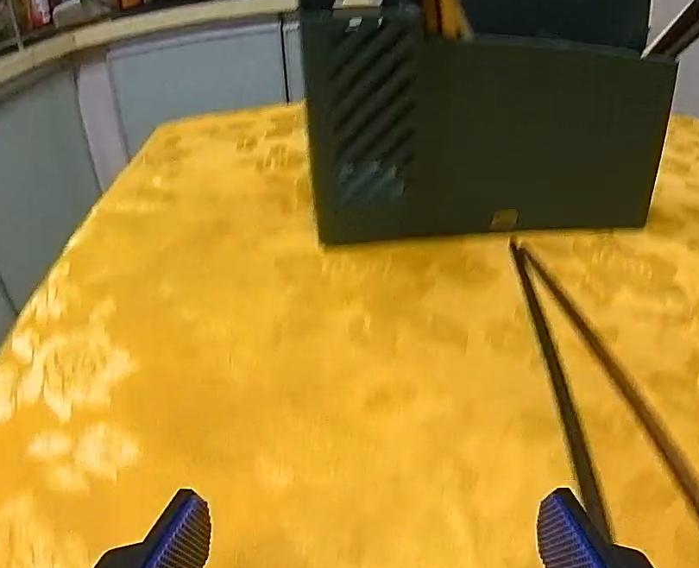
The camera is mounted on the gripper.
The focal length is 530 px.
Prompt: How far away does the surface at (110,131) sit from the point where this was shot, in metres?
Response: 1.045 metres from the camera.

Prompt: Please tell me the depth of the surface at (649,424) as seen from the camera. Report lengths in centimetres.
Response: Looks like 17.6 centimetres.

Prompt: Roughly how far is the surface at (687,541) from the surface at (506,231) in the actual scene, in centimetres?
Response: Around 20.2 centimetres.

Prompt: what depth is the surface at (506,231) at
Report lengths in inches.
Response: Somewhere near 11.8 inches.

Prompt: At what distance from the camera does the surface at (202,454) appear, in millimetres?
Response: 180 millimetres.

